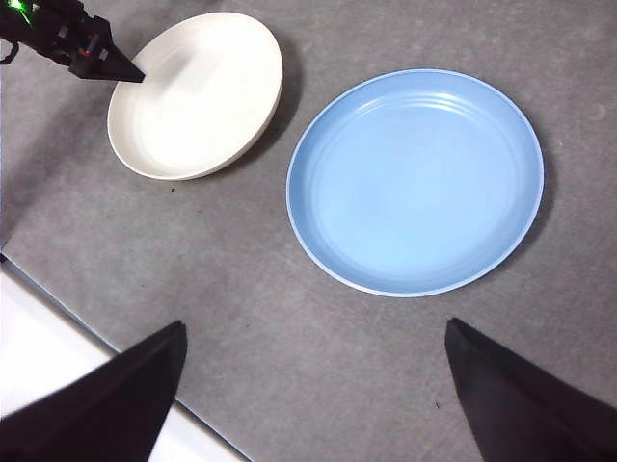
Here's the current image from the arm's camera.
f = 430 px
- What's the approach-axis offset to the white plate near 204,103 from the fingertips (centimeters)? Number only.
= 37.4
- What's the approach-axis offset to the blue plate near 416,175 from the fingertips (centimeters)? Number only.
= 25.3
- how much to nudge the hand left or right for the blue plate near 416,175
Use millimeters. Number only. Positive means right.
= +84
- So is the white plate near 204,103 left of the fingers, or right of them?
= left
